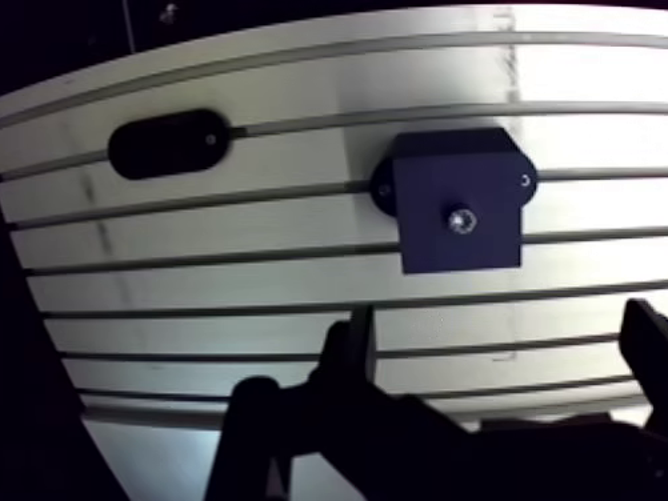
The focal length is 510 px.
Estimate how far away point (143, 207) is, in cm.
38.2
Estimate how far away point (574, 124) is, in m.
0.342
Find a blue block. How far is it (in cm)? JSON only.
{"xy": [442, 167], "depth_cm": 28.8}
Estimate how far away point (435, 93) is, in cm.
33.6
